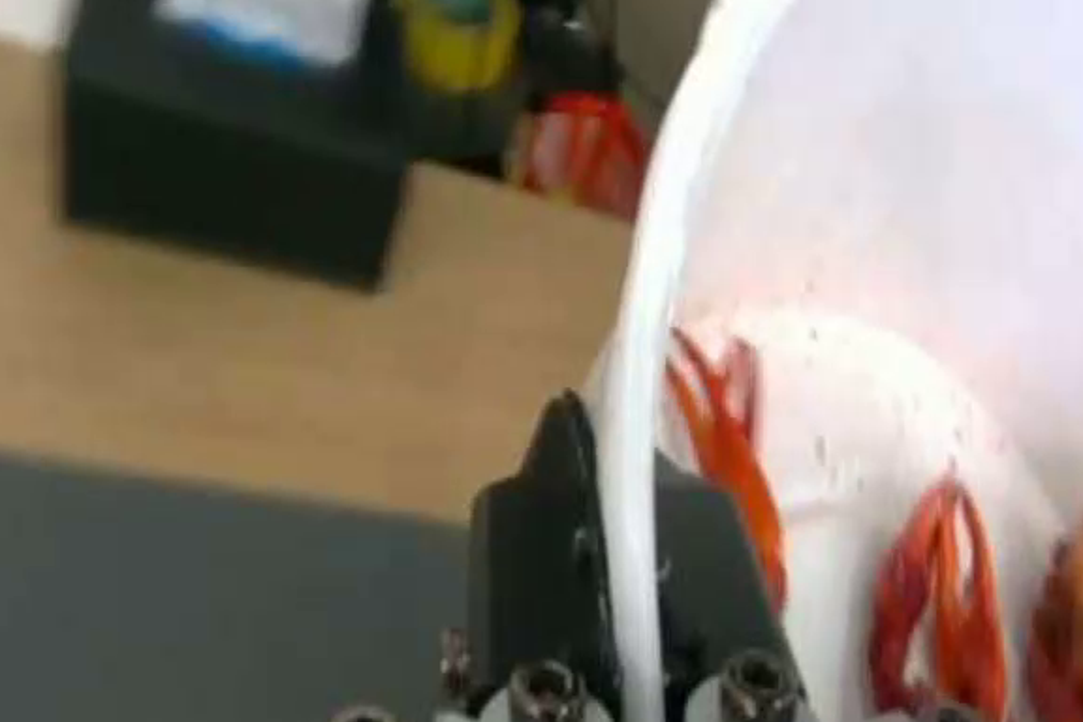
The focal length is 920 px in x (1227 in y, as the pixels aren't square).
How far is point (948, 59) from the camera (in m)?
0.187
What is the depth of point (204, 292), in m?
0.566
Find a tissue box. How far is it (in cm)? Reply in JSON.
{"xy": [204, 145], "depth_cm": 52.0}
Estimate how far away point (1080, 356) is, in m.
0.217
